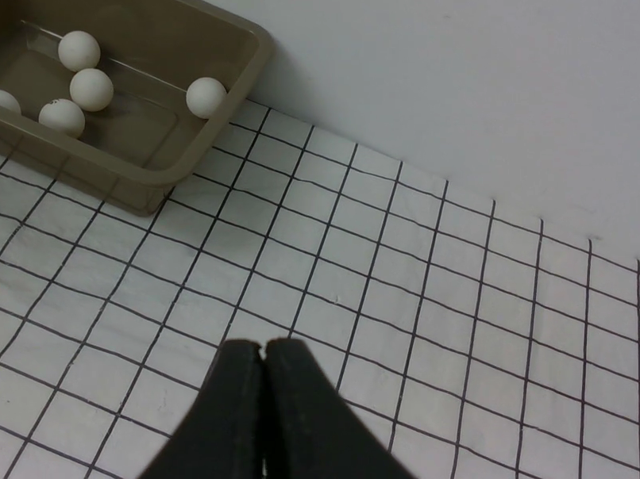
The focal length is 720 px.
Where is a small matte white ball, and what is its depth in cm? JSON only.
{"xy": [77, 47], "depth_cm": 69.7}
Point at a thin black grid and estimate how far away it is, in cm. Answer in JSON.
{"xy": [345, 164], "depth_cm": 70.5}
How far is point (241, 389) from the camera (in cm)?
9.6
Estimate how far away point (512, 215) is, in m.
0.70
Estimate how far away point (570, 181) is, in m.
0.66
